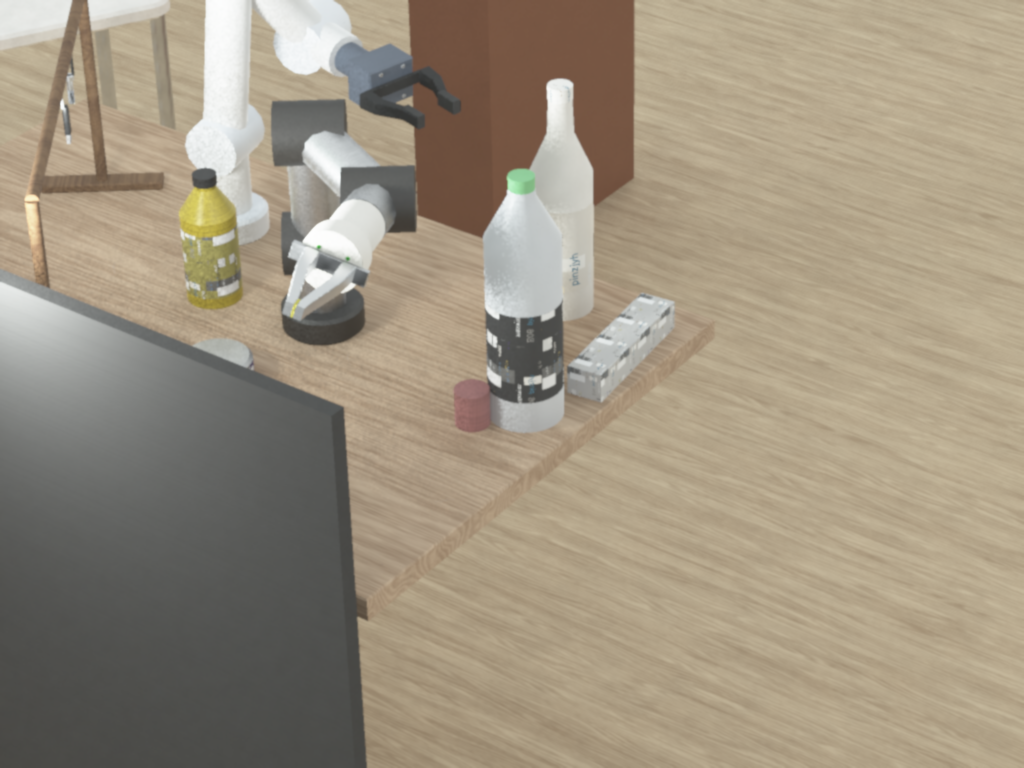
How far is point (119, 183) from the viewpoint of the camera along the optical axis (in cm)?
366.7

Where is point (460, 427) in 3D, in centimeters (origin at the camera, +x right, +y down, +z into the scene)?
(-5.9, 5.0, 318.4)

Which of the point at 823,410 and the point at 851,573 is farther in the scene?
the point at 823,410

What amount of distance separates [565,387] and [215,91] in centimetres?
59.4

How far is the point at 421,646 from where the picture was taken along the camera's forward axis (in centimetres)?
408.8

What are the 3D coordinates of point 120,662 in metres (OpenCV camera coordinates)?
(-0.446, 0.318, 3.170)

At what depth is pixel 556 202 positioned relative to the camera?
329.0 cm

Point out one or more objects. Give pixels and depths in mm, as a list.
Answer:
- box [620,347]: 3256 mm
- cylinder [472,405]: 3161 mm

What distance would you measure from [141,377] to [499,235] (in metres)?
0.435

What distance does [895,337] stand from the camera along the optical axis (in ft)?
15.653

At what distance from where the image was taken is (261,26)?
5.842 metres

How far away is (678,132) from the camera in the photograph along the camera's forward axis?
541.0 cm

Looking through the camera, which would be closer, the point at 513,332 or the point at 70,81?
the point at 513,332

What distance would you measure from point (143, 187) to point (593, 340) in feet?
2.416

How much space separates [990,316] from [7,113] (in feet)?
6.602

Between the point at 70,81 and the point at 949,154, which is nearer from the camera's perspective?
the point at 70,81

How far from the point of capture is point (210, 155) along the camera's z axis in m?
3.482

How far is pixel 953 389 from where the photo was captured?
4632 mm
